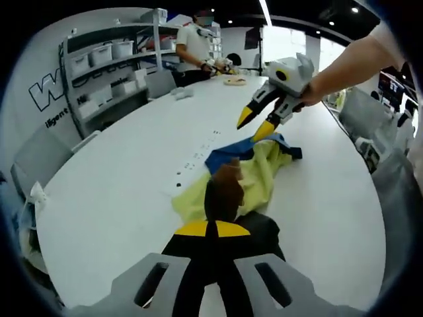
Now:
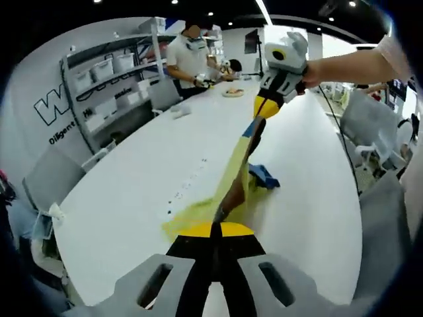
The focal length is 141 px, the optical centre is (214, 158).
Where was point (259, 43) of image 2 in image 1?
[260, 39]
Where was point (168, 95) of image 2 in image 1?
[165, 85]
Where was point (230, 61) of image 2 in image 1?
[229, 56]
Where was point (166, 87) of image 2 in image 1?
[164, 77]
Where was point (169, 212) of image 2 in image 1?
[178, 184]
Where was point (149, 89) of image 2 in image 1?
[147, 78]
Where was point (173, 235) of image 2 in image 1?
[186, 212]
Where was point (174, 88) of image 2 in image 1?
[172, 78]
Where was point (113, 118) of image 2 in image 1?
[107, 106]
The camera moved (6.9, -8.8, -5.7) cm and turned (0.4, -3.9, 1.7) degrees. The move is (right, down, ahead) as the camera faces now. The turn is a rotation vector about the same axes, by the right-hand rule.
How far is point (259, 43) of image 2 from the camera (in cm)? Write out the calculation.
Match in image 1: (260, 39)
Lens distortion: too large to triangulate
Estimated depth ≈ 145.8 cm
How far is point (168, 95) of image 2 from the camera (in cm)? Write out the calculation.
Match in image 1: (165, 85)
Lens distortion: too large to triangulate
Estimated depth ≈ 191.3 cm
